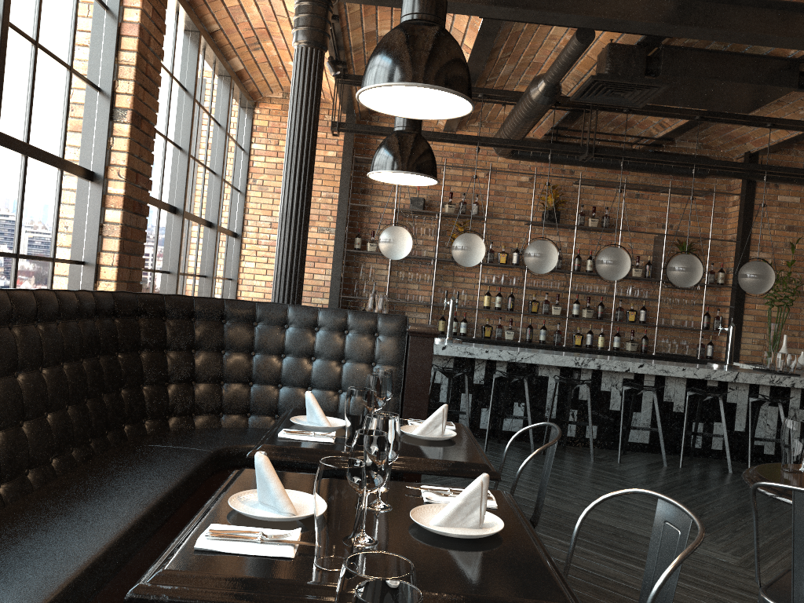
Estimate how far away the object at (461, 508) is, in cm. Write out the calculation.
Edges: (410, 517), (489, 478)
Real size ≈ 21.7 cm
Apparent size = √((489 − 410)² + (517 − 478)²) = 88 px
Focal length ≈ 700 px
Depth = focal length × real size ÷ apparent size = 700 × 21.7 ÷ 88 = 172.6 cm
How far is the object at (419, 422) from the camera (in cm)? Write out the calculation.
Edges: (401, 426), (456, 426)
Real size ≈ 24.2 cm
Apparent size = 456 − 401 = 55 px
Depth = focal length × real size ÷ apparent size = 700 × 24.2 ÷ 55 = 308.0 cm
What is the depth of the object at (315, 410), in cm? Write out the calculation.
Edges: (305, 392), (345, 426)
Real size ≈ 21.5 cm
Apparent size = √((345 − 305)² + (426 − 392)²) = 52 px
Depth = focal length × real size ÷ apparent size = 700 × 21.5 ÷ 52 = 289.4 cm
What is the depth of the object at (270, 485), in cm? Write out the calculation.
Edges: (228, 499), (314, 513)
Real size ≈ 21.3 cm
Apparent size = √((314 − 228)² + (513 − 499)²) = 87 px
Depth = focal length × real size ÷ apparent size = 700 × 21.3 ÷ 87 = 171.4 cm
